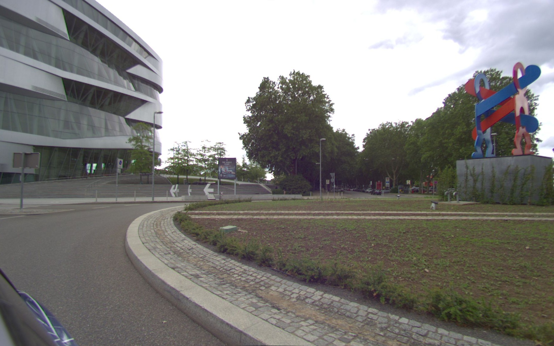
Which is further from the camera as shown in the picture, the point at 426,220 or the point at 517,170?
the point at 517,170

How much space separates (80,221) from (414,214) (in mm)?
12055

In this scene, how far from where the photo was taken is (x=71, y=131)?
219 feet

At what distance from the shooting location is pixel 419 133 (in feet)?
242

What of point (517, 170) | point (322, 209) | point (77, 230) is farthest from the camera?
point (517, 170)

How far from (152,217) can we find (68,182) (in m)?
59.4

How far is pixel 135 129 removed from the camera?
58.8 meters

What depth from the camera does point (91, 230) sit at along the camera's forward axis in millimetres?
8355

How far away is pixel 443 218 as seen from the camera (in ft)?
28.3

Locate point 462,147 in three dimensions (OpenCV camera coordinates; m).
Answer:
(31.16, -3.98, 47.37)

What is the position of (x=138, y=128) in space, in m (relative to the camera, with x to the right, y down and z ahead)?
(-28.47, -8.93, 60.93)

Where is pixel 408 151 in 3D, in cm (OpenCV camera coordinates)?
(3334, -483, 7073)

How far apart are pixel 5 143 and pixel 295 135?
178 feet

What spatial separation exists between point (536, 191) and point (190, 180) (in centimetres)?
7530

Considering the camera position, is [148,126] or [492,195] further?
[148,126]

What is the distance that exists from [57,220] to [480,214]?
15.4m

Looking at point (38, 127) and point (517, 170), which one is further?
point (38, 127)

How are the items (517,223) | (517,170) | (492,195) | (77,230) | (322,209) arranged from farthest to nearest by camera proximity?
1. (492,195)
2. (517,170)
3. (322,209)
4. (77,230)
5. (517,223)

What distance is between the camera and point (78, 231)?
325 inches

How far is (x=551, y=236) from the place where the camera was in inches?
231

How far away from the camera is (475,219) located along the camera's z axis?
830 centimetres

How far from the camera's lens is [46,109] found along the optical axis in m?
62.4

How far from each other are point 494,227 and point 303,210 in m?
6.34
